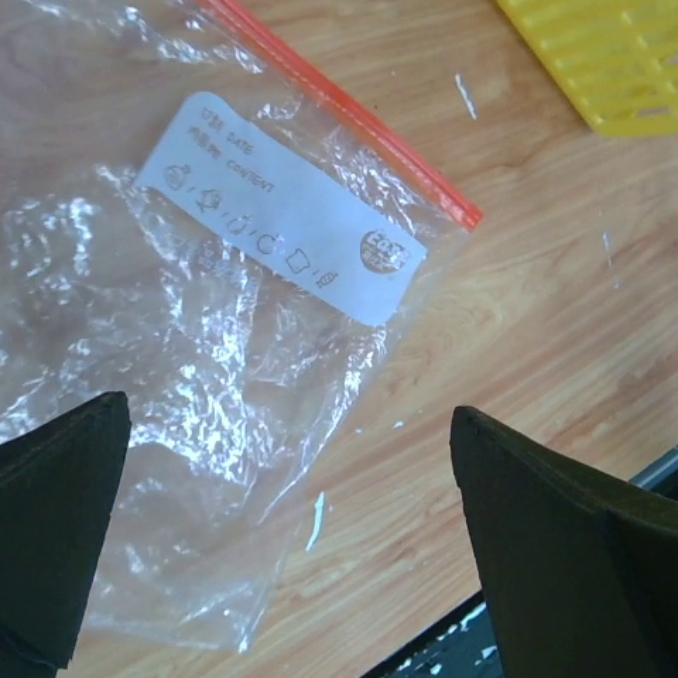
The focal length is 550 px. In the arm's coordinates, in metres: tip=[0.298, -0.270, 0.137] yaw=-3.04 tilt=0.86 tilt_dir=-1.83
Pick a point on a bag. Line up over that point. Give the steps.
Bag: pixel (93, 197)
Where the gripper would land: (191, 361)
Offset right in the picture: about -0.044 m
Offset up in the picture: about 0.073 m
Picture right, in the arm's axes = (cos(yaw), sin(yaw)) = (cos(-3.04), sin(-3.04)) = (-0.995, -0.101)
Picture up, in the arm's axes = (-sin(yaw), cos(yaw)) = (0.101, -0.995)
Move = offset right * picture right + offset up * picture up = -0.044 * (-0.995, -0.101) + 0.073 * (0.101, -0.995) = (0.051, -0.068) m
Target = tip + move = (0.298, -0.270) + (0.051, -0.068) = (0.349, -0.338) m
Distance to move = sqrt(0.051^2 + (-0.068)^2) = 0.085 m
Already lined up (within 0.02 m)? 0.085 >= 0.02, so no
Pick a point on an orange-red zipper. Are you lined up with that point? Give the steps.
Orange-red zipper: pixel (399, 158)
Where the gripper would land: (191, 361)
Offset right in the picture: about 0.103 m
Offset up in the picture: about 0.103 m
Picture right, in the arm's axes = (cos(yaw), sin(yaw)) = (cos(-3.04), sin(-3.04)) = (-0.995, -0.101)
Picture up, in the arm's axes = (-sin(yaw), cos(yaw)) = (0.101, -0.995)
Move = offset right * picture right + offset up * picture up = 0.103 * (-0.995, -0.101) + 0.103 * (0.101, -0.995) = (-0.092, -0.113) m
Target = tip + move = (0.298, -0.270) + (-0.092, -0.113) = (0.206, -0.383) m
Distance to move = sqrt((-0.092)^2 + (-0.113)^2) = 0.146 m
Lined up (within 0.02 m)? 0.146 >= 0.02, so no
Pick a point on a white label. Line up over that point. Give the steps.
White label: pixel (216, 165)
Where the gripper would land: (191, 361)
Offset right in the picture: about 0.010 m
Offset up in the picture: about 0.090 m
Picture right, in the arm's axes = (cos(yaw), sin(yaw)) = (cos(-3.04), sin(-3.04)) = (-0.995, -0.101)
Picture up, in the arm's axes = (-sin(yaw), cos(yaw)) = (0.101, -0.995)
Move = offset right * picture right + offset up * picture up = 0.010 * (-0.995, -0.101) + 0.090 * (0.101, -0.995) = (-0.001, -0.091) m
Target = tip + move = (0.298, -0.270) + (-0.001, -0.091) = (0.297, -0.361) m
Distance to move = sqrt((-0.001)^2 + (-0.091)^2) = 0.091 m
Already lined up (within 0.02 m)? 0.091 >= 0.02, so no
